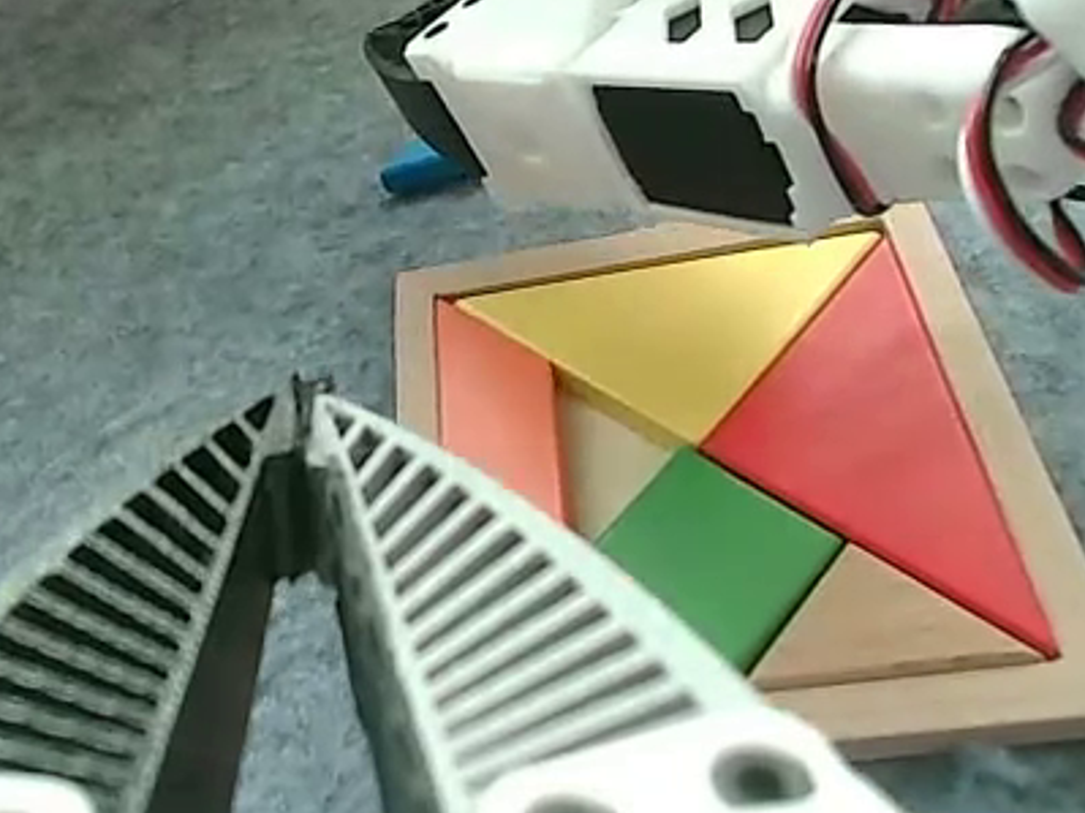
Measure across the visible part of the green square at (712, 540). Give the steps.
True size ~ 3.5 cm
Opposite edges: (646, 484), (796, 610)
Size in the image = sqrt((796 - 646)**2 + (610 - 484)**2) = 196 px
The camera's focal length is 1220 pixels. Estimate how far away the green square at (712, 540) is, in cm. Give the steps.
Depth = focal length * true size / size in the image = 1220 * 3.5 / 196 = 21.8 cm
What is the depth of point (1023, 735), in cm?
19.7
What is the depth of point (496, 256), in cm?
30.6
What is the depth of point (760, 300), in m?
0.26
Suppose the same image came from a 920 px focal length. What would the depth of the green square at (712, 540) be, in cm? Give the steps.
Depth = focal length * true size / size in the image = 920 * 3.5 / 196 = 16.4 cm
